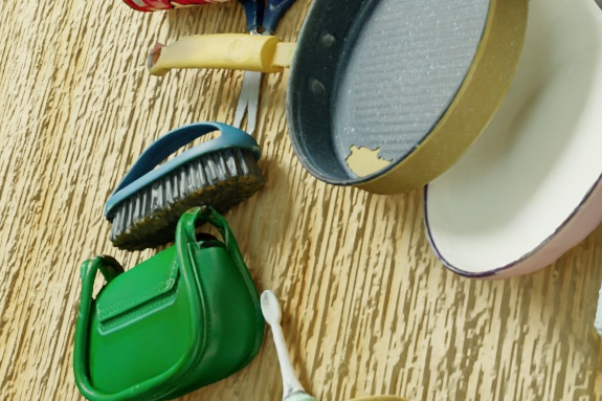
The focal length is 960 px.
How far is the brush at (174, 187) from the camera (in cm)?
71.9
